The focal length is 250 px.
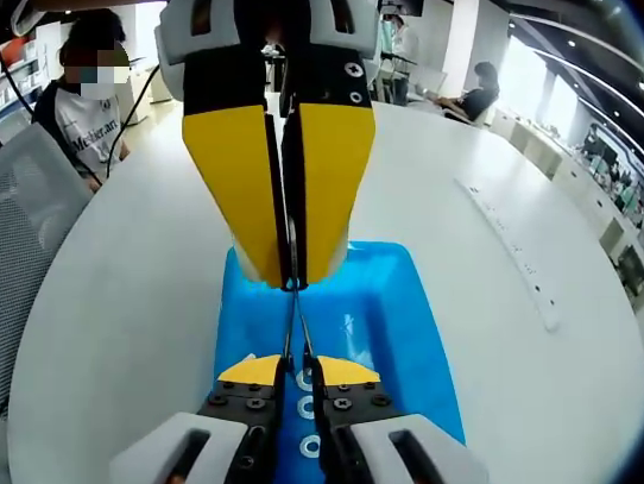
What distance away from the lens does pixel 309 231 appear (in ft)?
0.203

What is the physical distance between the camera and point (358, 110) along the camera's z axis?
2.31 inches

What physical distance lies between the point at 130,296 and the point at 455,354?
277 mm

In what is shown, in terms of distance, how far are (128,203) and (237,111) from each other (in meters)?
0.291

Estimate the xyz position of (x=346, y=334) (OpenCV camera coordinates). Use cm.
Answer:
(1.9, 6.7, 17.4)

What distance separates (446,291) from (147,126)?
3.338m

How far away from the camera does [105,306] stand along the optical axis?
0.151m

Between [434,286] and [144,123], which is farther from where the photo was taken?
[144,123]

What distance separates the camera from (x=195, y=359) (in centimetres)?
14.4

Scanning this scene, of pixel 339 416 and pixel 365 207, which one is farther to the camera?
pixel 365 207

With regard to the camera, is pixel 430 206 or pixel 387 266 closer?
pixel 387 266

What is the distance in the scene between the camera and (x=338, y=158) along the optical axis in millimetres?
60

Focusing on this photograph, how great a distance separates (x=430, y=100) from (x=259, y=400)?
3.608m

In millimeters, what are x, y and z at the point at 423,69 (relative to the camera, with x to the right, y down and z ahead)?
(1451, -2355, 2661)

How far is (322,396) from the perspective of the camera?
0.246 ft

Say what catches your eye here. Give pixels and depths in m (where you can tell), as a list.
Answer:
- blue container [377, 310]: 0.189 m
- seated person [86, 92]

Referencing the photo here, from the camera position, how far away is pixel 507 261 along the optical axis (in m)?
0.261

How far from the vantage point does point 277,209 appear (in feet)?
0.197
